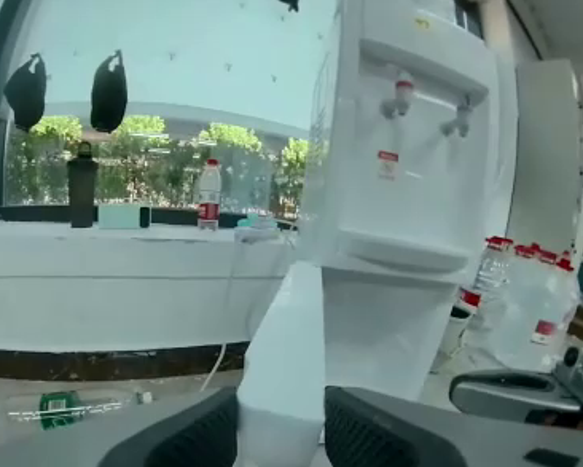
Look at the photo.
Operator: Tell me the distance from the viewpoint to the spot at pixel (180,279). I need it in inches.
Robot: 20.4 inches.
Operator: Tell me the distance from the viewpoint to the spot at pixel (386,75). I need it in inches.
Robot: 13.2 inches.
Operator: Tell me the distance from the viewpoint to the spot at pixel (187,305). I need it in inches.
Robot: 21.0 inches.
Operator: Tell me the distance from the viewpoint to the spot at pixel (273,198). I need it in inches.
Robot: 38.8 inches.
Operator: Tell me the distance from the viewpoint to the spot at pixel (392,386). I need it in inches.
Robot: 17.7 inches.
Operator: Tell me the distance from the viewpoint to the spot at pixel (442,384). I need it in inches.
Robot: 25.3 inches.
